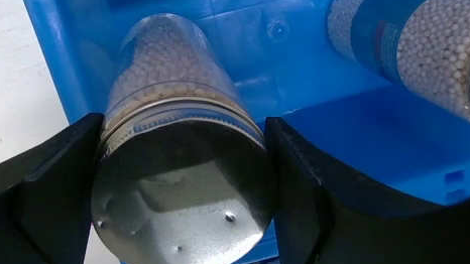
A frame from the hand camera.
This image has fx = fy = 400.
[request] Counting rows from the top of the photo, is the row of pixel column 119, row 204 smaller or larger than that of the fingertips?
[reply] larger
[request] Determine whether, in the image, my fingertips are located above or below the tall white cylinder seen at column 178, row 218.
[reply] above
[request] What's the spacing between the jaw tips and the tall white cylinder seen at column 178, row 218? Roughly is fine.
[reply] 4 cm
